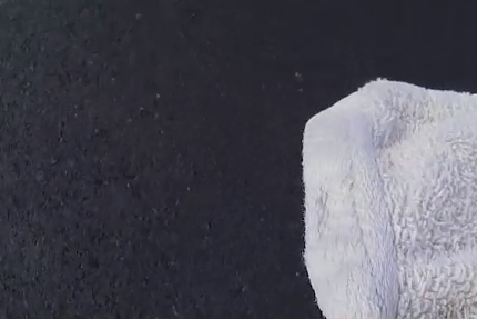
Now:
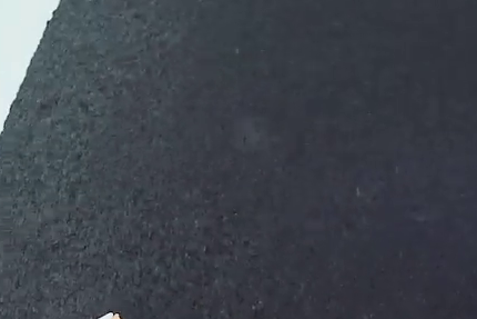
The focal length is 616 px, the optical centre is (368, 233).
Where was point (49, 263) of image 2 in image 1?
out of view
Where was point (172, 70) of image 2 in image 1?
out of view
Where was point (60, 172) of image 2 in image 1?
out of view
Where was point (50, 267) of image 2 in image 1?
out of view
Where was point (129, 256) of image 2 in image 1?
out of view
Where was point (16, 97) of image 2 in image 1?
out of view
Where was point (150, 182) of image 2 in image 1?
out of view
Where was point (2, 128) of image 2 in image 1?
out of view
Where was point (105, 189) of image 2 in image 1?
out of view
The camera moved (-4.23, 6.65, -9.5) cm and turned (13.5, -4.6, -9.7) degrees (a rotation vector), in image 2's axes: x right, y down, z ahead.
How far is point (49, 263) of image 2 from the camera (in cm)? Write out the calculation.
In image 1: out of view, so can't triangulate
Depth by eye ≈ 20.9 cm
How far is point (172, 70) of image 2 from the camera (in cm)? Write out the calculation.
In image 1: out of view, so can't triangulate
Depth by eye ≈ 26.7 cm
